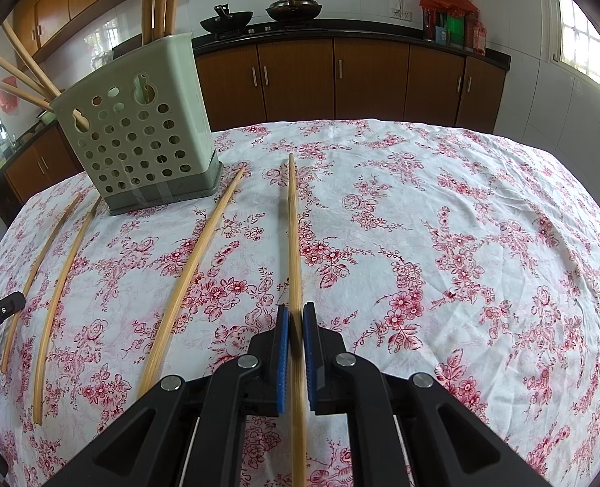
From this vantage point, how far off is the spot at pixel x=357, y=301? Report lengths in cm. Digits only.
13.1
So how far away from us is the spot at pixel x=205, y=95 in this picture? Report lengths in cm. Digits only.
107.2
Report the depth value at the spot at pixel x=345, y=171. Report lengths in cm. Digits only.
21.7
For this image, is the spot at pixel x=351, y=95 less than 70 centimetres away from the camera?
no
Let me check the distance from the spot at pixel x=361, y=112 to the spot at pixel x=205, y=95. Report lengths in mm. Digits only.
838
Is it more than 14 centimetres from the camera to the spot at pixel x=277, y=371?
no
